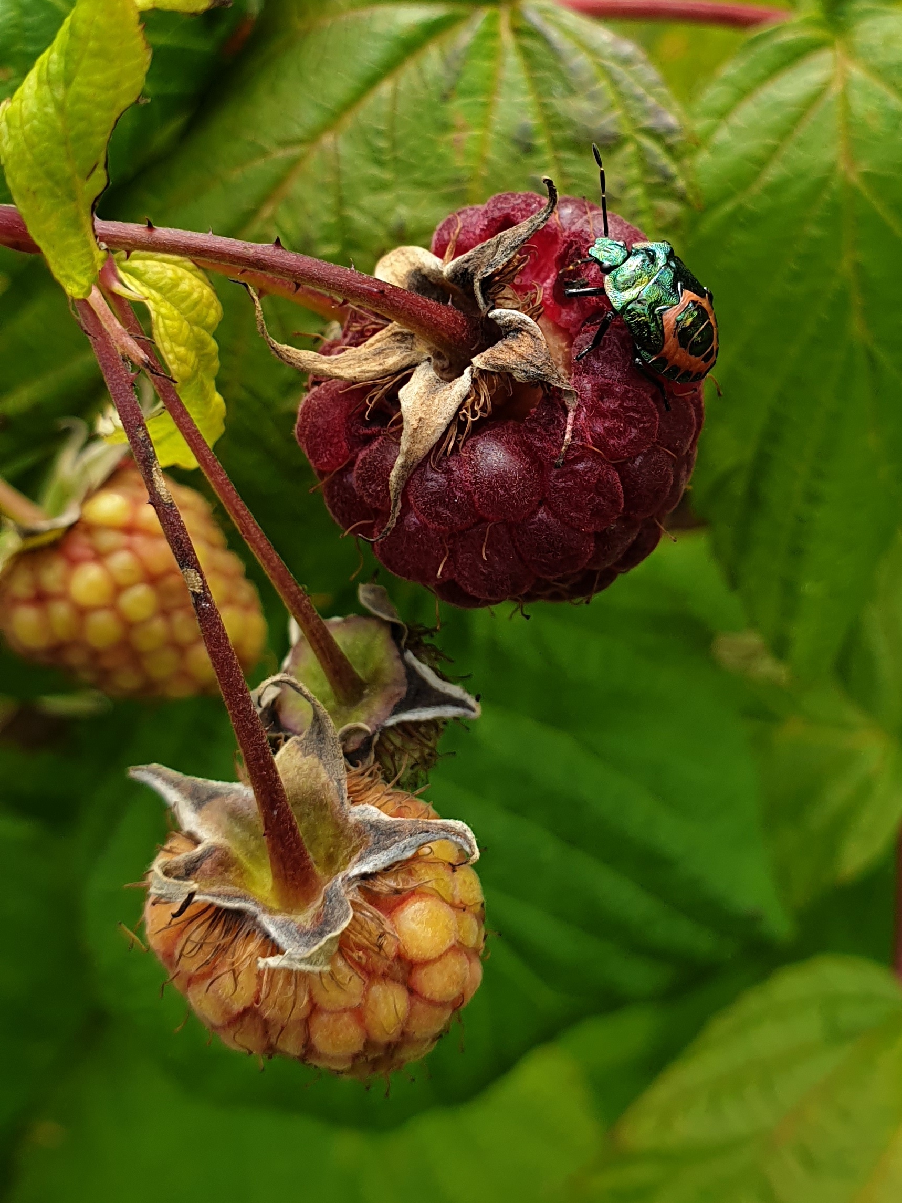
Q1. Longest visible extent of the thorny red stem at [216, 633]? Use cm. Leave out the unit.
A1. 3.1

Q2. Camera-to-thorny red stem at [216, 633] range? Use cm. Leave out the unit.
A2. 8.3

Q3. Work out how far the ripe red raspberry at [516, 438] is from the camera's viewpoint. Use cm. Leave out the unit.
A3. 9.0

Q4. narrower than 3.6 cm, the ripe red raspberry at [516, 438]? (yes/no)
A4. yes

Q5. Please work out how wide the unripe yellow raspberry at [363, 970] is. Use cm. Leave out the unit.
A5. 1.5

